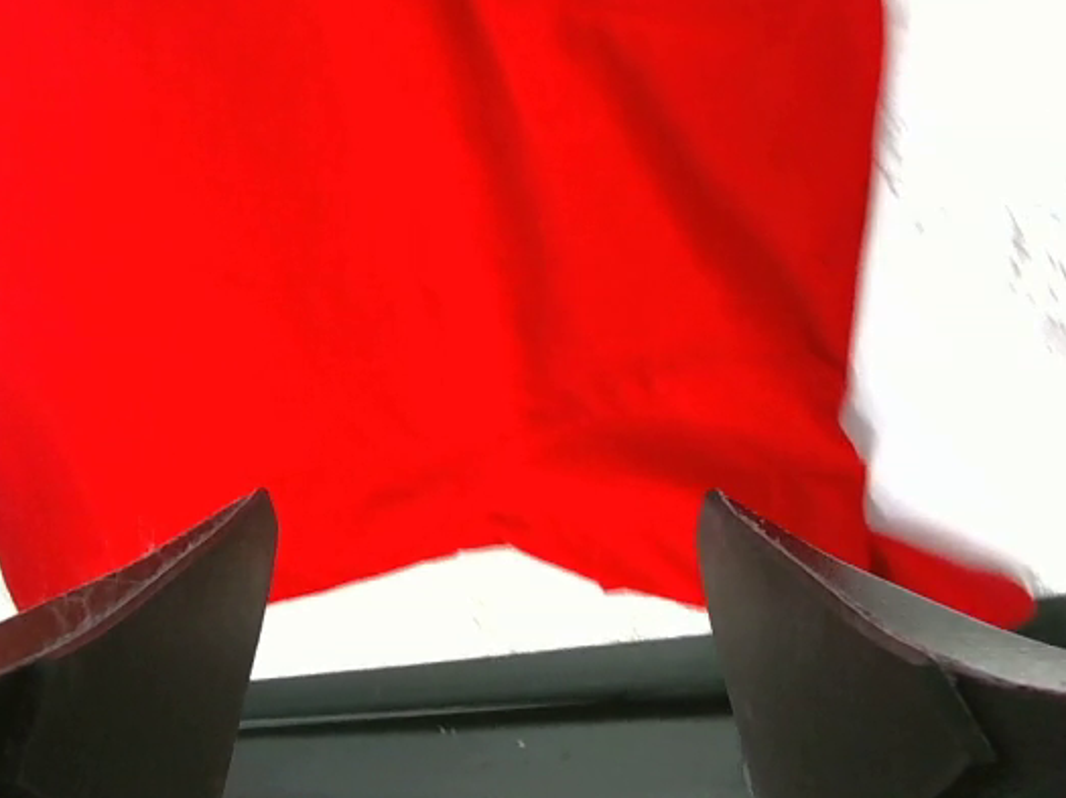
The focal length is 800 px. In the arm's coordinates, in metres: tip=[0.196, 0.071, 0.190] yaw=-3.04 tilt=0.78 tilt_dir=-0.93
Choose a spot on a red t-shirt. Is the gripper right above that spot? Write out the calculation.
Red t-shirt: at (431, 228)
Spot straight below the gripper: (695, 367)
Offset right in the image ~ -0.113 m
Offset up in the image ~ 0.053 m
Image right, in the arm's axes = (cos(yaw), sin(yaw)) = (cos(-3.04), sin(-3.04)) = (-0.995, -0.101)
Image up, in the arm's axes = (-sin(yaw), cos(yaw)) = (0.101, -0.995)
Move = offset right * image right + offset up * image up = -0.113 * (-0.995, -0.101) + 0.053 * (0.101, -0.995) = (0.118, -0.041) m
Goal = tip + move = (0.196, 0.071) + (0.118, -0.041) = (0.314, 0.030) m
Distance to move = sqrt(0.118**2 + (-0.041)**2) = 0.125 m
Lined up (within 0.02 m)? 0.125 >= 0.02, so no
